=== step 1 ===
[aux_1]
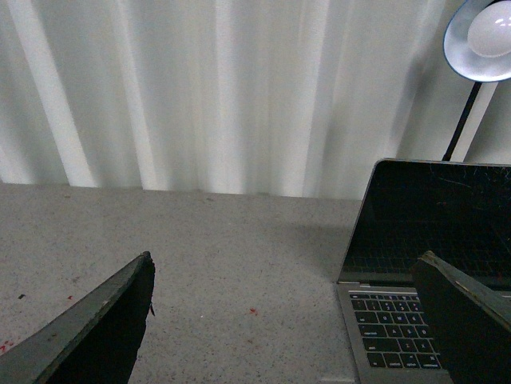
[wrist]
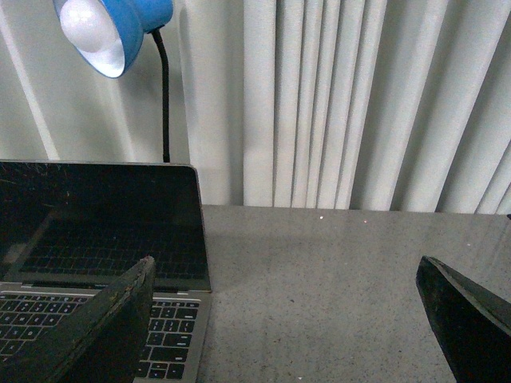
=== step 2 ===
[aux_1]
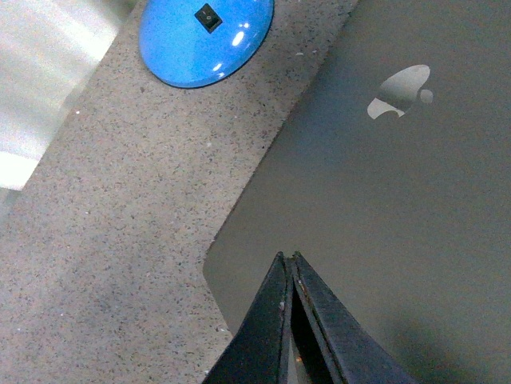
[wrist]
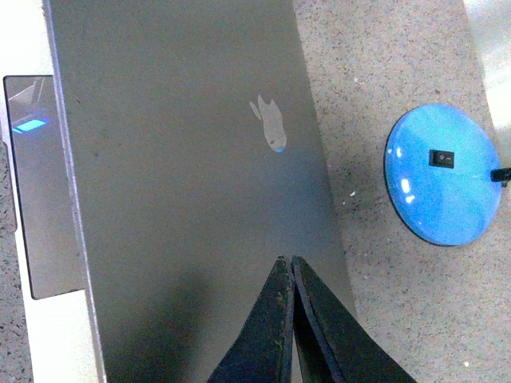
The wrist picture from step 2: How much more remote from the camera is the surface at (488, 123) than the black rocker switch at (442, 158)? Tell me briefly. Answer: Depth difference is 8.1 cm.
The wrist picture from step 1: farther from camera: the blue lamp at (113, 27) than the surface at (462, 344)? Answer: Yes
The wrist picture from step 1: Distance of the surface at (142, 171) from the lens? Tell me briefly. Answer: Close to 31.5 cm.
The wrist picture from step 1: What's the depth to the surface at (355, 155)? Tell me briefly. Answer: Looks like 56.8 cm.
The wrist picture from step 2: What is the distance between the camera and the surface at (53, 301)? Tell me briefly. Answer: The camera is 18.8 cm from the surface at (53, 301).
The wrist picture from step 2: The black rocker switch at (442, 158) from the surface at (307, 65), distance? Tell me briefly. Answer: It's about 14.1 cm.
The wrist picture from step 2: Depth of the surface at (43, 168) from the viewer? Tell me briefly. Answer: 19.6 cm.
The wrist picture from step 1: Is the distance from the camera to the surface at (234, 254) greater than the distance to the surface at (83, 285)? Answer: Yes
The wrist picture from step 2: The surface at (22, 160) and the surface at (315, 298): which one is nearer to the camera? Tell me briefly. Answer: The surface at (315, 298), by the look of it.
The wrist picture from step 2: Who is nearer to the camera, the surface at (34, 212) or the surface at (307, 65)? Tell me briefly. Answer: The surface at (34, 212) is the nearer one.
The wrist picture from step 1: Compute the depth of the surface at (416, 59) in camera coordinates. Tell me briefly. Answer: It's roughly 47.4 cm from the lens.
